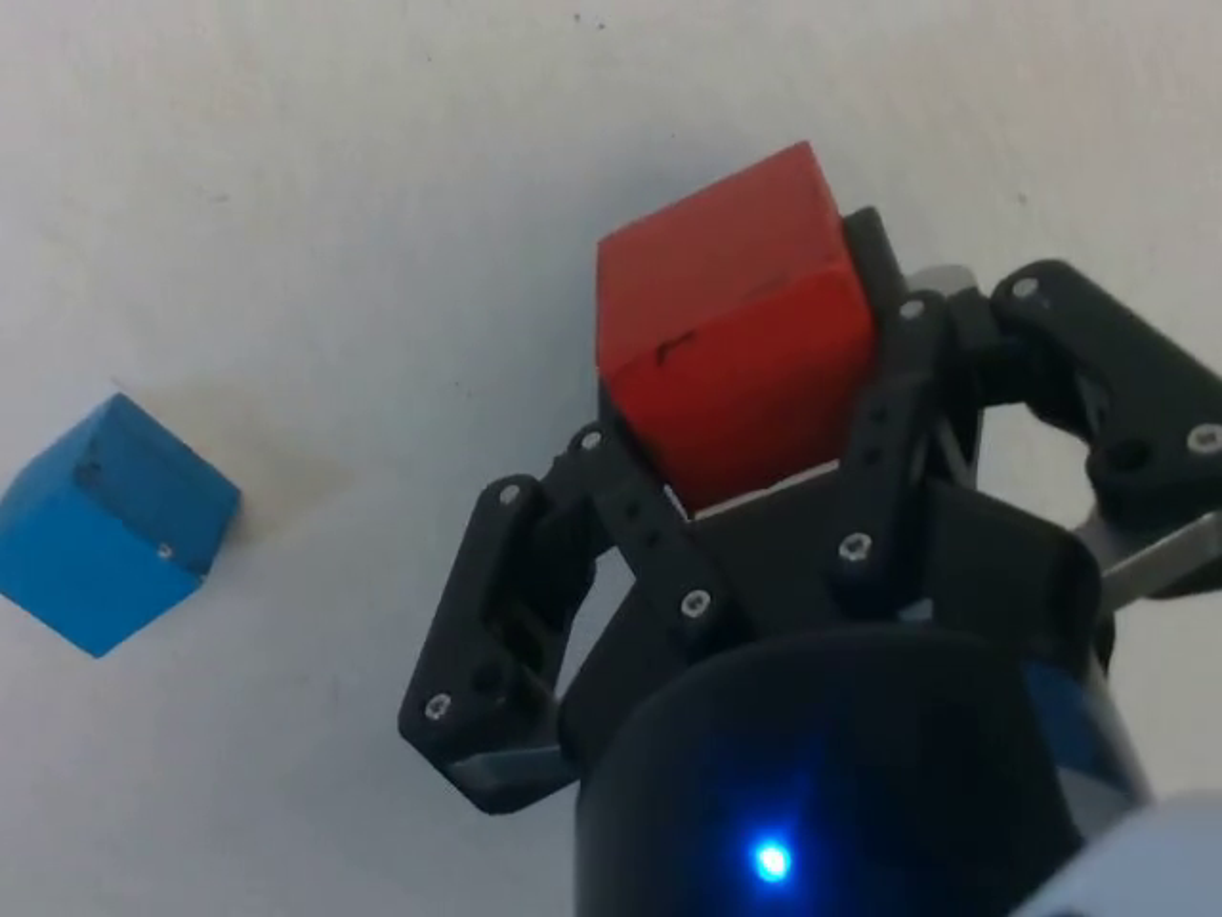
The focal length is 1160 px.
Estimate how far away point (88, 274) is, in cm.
34.3
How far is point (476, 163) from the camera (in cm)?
32.8
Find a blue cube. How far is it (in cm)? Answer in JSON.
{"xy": [117, 520], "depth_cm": 33.4}
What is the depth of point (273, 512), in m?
0.39
